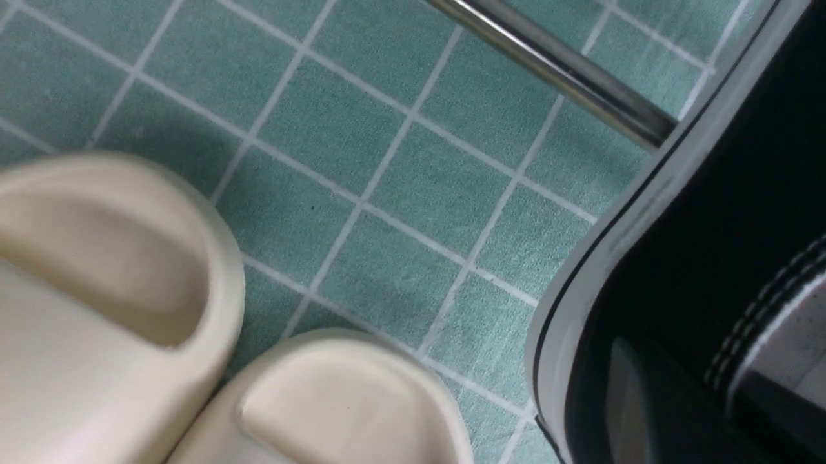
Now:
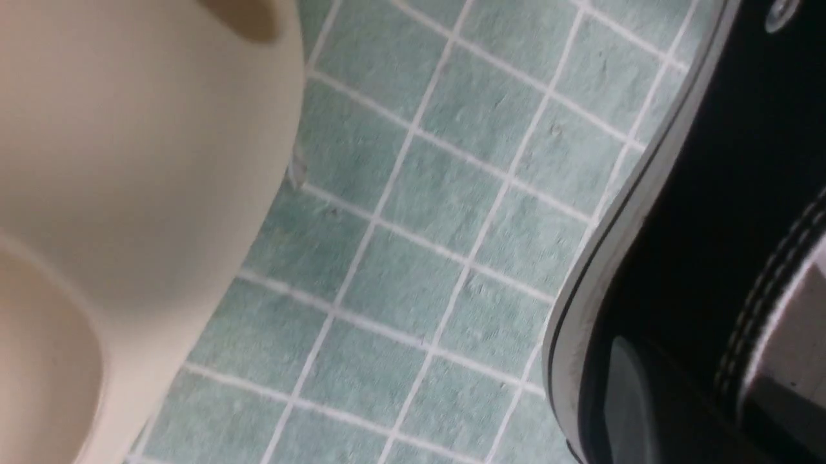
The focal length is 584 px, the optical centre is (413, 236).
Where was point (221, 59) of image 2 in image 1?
out of view
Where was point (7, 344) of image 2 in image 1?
out of view
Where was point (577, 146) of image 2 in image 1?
out of view
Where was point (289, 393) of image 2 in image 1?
out of view
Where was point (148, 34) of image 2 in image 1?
out of view
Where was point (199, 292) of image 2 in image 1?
out of view
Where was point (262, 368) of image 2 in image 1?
out of view
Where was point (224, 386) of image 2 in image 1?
out of view
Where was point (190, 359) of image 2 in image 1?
out of view
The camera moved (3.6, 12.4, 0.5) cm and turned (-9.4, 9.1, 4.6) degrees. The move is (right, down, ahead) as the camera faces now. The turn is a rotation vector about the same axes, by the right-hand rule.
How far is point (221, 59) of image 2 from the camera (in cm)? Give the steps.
Same point in image 1: out of view, so can't triangulate
Depth by eye ~ 18.4 cm
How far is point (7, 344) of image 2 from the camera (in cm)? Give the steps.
Same point in image 1: out of view, so can't triangulate
Depth by eye ~ 20.2 cm
